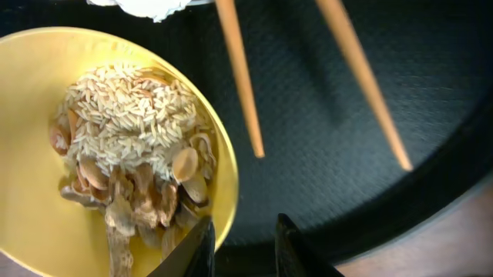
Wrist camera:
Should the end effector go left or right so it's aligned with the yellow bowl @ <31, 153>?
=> Looks like left.
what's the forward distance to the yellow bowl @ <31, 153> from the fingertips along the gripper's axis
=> That'd be 4.7 centimetres.
